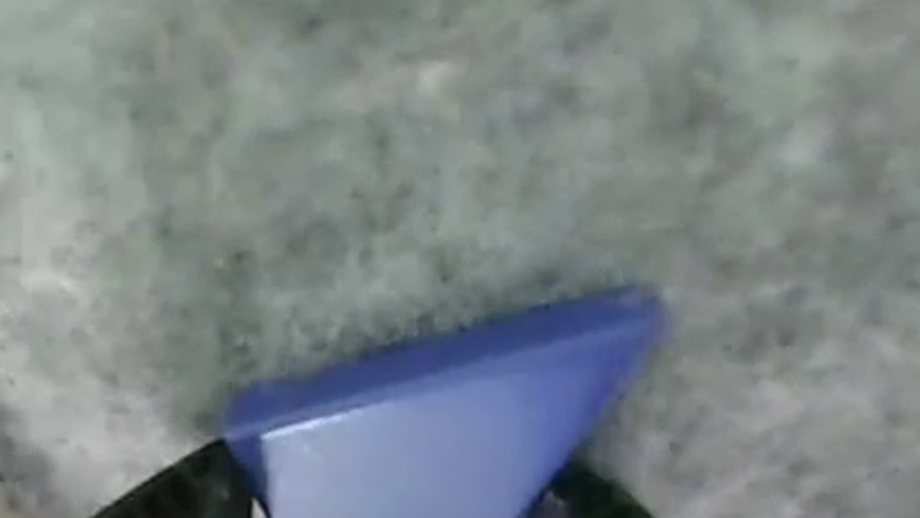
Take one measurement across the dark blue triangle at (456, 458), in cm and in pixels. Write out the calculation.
Actual size ~ 2.6 cm
Opposite edges: (335, 366), (528, 513)
Size in pixels = sqrt((528 - 335)**2 + (513 - 366)**2) = 243 px
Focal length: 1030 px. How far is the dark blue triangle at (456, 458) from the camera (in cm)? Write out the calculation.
Distance = focal length * actual size / size in pixels = 1030 * 2.6 / 243 = 11.0 cm
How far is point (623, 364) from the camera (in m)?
0.10
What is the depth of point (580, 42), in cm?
9.4
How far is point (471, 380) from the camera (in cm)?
10.3
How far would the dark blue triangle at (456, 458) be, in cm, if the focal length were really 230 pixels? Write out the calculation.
Distance = focal length * actual size / size in pixels = 230 * 2.6 / 243 = 2.5 cm
